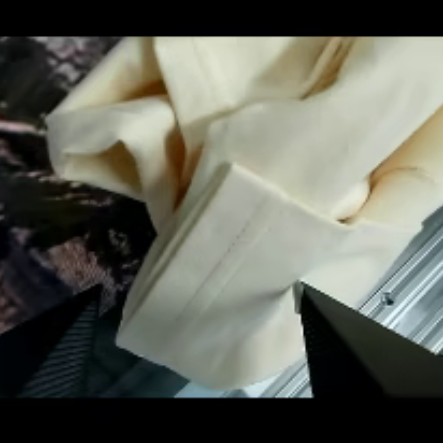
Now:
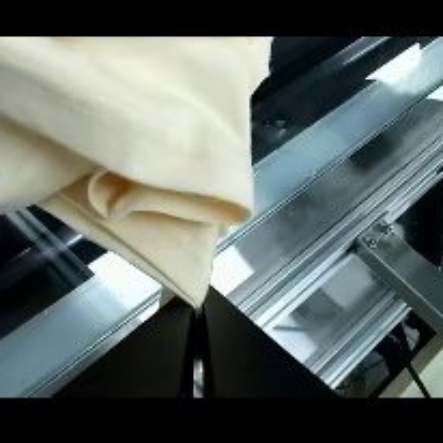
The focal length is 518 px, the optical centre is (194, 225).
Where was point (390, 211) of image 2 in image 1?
out of view
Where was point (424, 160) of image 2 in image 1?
out of view
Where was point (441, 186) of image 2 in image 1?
out of view
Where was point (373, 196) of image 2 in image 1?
out of view
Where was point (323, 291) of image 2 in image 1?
out of view
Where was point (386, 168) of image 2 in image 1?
out of view
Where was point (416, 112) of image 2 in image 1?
out of view
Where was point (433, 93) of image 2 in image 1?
out of view
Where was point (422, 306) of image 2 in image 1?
out of view
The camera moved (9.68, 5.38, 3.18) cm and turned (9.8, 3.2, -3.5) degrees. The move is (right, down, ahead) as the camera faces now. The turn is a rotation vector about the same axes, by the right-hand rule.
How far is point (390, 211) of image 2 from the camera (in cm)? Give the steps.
Match in image 1: out of view, so can't triangulate
Depth by eye ≈ 39.4 cm
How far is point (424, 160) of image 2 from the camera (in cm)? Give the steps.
Match in image 1: out of view, so can't triangulate
Depth by eye ≈ 41.5 cm
